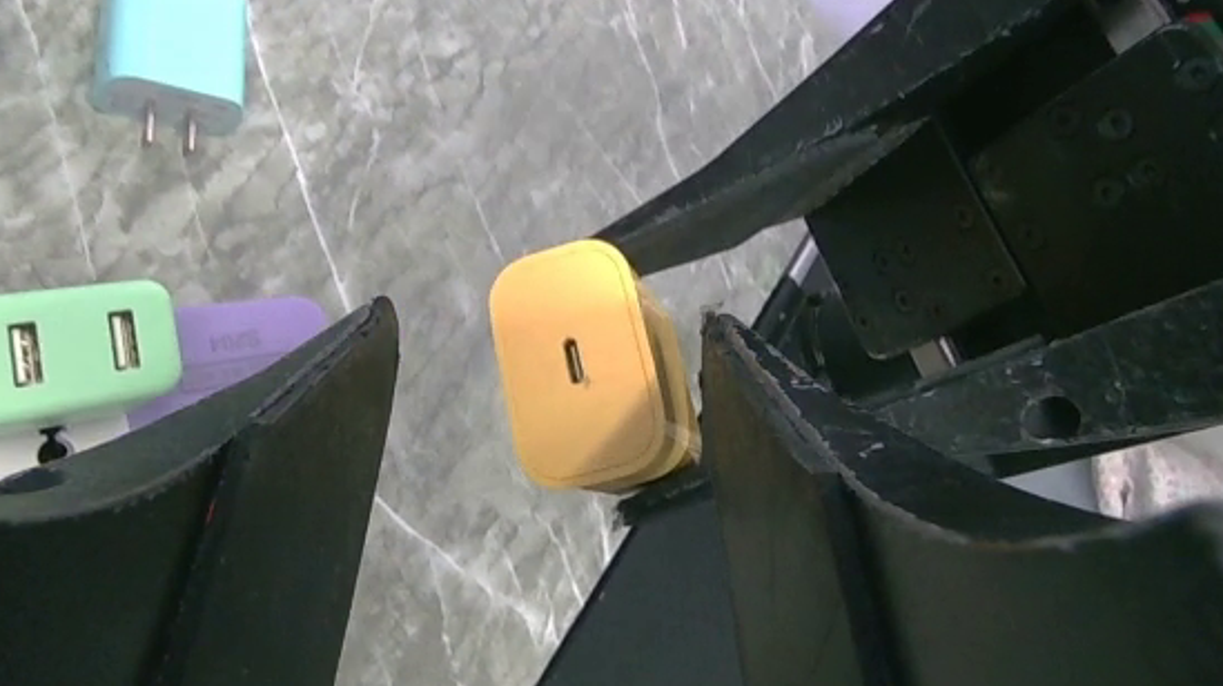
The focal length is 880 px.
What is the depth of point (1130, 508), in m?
0.687
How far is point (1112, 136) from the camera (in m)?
0.152
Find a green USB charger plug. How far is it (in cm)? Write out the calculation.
Position in the image: (52, 357)
Opposite edges: (48, 289), (69, 421)
Span in pixels = sqrt((69 - 48)^2 + (421 - 289)^2) = 134 px
Physical span: about 2.7 cm
Distance = focal length * physical span / span in pixels = 880 * 2.7 / 134 = 17.7 cm
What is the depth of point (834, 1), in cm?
67.6
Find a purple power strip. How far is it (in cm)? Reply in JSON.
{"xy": [239, 339], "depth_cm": 24.8}
